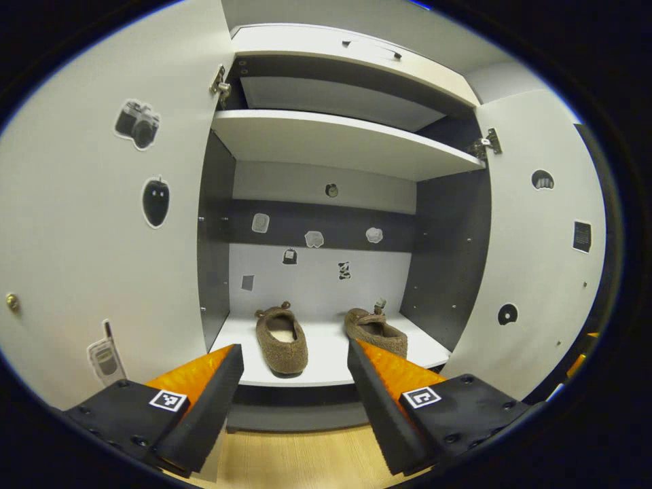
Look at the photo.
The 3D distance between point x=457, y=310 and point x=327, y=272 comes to 0.366 meters.
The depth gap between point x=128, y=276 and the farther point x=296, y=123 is 0.208 meters.
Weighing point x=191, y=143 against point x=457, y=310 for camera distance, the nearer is point x=191, y=143.
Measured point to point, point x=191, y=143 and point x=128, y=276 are 0.170 meters apart.
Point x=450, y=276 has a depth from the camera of 0.477 meters.
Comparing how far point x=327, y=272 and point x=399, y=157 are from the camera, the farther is point x=327, y=272.
